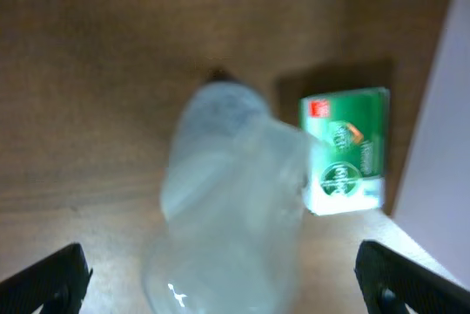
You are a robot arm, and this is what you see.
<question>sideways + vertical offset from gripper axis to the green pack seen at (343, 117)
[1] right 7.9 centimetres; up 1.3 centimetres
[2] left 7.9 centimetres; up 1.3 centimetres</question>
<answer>1</answer>
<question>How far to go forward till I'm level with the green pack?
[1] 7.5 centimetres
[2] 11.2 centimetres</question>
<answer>2</answer>
